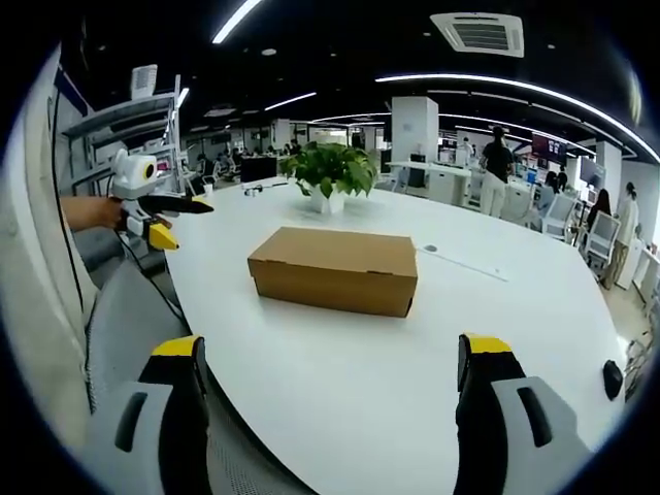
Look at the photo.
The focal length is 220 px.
Camera-to-spot at <392, 223> range?

778 mm.

Camera-to-spot at <468, 324> range?

319 mm.

Camera-to-spot at <232, 400> range?

212 mm.

